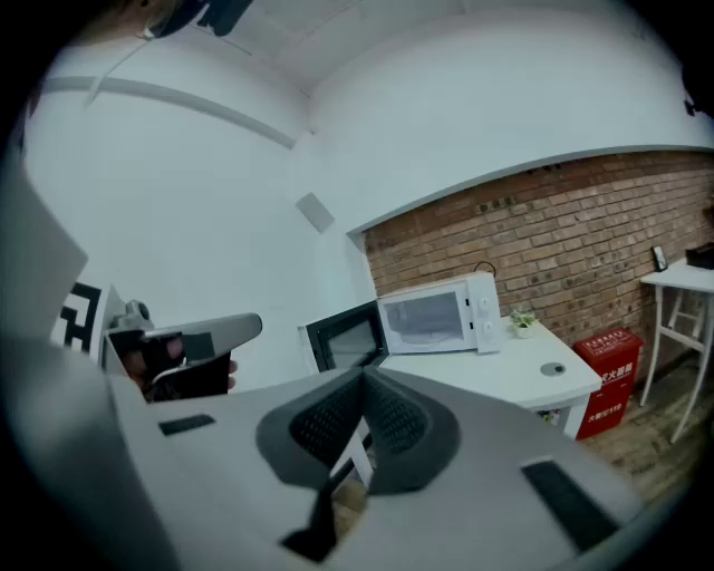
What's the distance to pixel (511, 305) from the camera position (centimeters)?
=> Approximately 65.4 cm.
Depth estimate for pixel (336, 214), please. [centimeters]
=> Approximately 95.2 cm.
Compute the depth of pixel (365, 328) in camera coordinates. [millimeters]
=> 585 mm, roughly.
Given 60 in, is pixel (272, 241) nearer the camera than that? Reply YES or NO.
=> YES
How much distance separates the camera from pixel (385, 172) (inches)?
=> Close to 31.1 in.
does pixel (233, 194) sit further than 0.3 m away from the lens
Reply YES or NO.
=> YES
